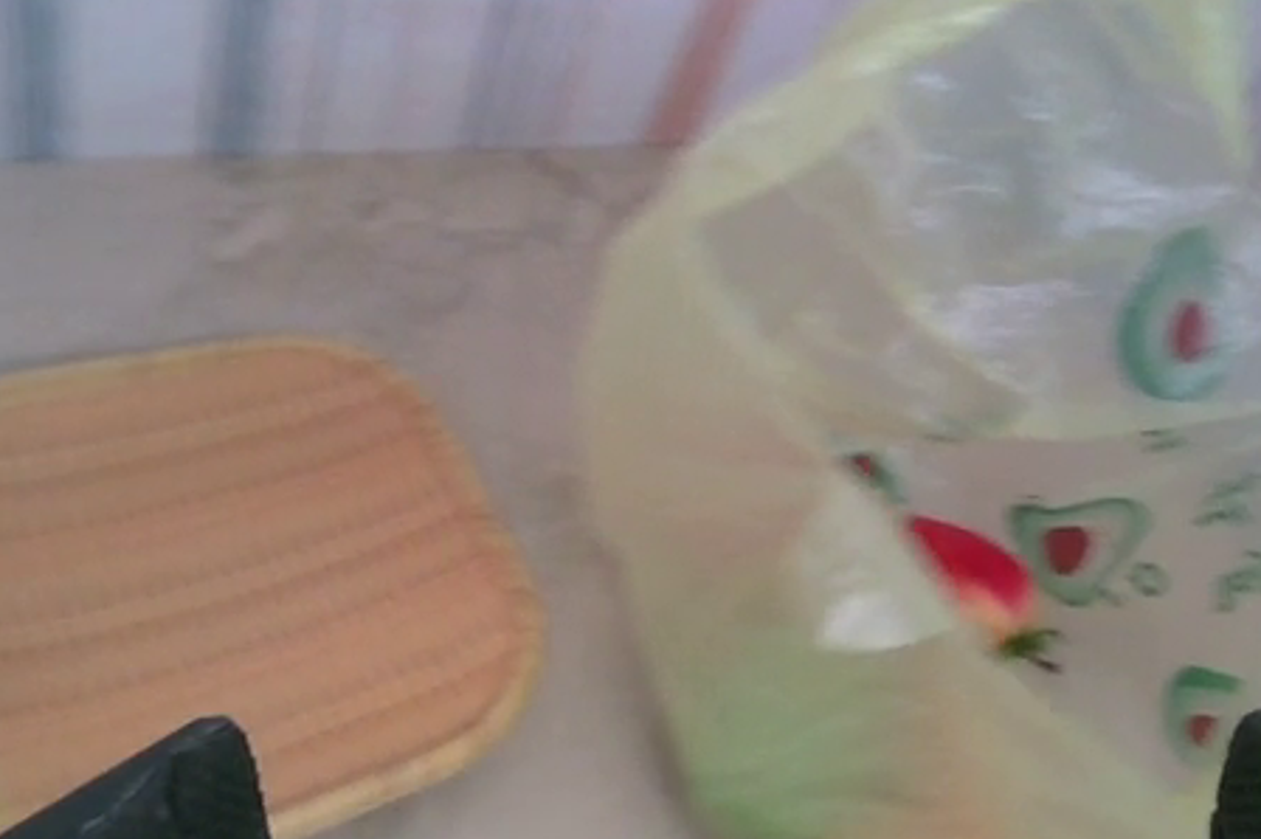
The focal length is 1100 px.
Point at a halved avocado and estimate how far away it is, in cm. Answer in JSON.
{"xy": [1169, 333], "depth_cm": 38.5}
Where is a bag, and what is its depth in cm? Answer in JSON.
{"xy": [1025, 460], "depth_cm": 50.2}
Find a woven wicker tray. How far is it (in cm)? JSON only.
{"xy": [119, 550], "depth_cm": 38.3}
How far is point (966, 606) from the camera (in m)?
0.473
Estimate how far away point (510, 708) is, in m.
0.390
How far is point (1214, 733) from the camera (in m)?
0.437
